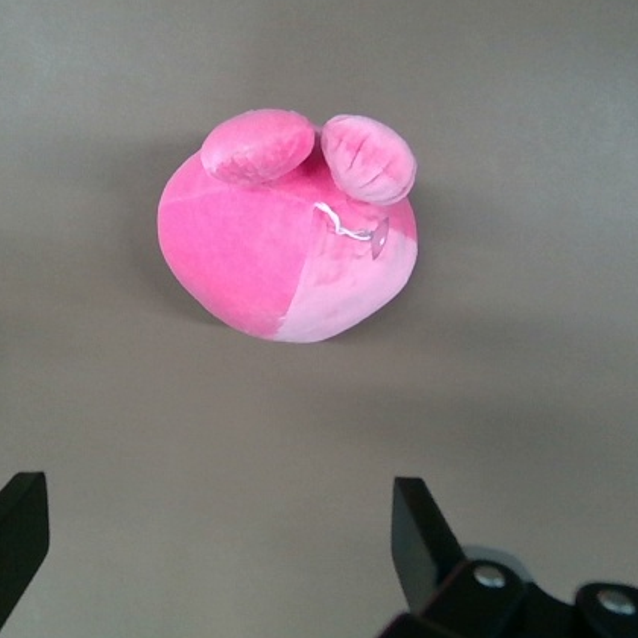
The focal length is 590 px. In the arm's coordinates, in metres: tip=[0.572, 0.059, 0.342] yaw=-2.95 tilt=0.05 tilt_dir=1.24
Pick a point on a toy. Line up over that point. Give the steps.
Toy: pixel (286, 225)
Going straight down, the gripper lands at: (253, 314)
Offset right in the image: about 0.021 m
Offset up in the image: about 0.060 m
Image right, in the arm's axes = (cos(yaw), sin(yaw)) = (cos(-2.95), sin(-2.95)) = (-0.982, -0.190)
Image up, in the arm's axes = (-sin(yaw), cos(yaw)) = (0.190, -0.982)
Move = offset right * image right + offset up * image up = 0.021 * (-0.982, -0.190) + 0.060 * (0.190, -0.982) = (-0.009, -0.063) m
Goal = tip + move = (0.572, 0.059) + (-0.009, -0.063) = (0.563, -0.004) m
Distance to move = sqrt((-0.009)^2 + (-0.063)^2) = 0.064 m
Lined up before moving (within 0.02 m)? 0.064 >= 0.02, so no
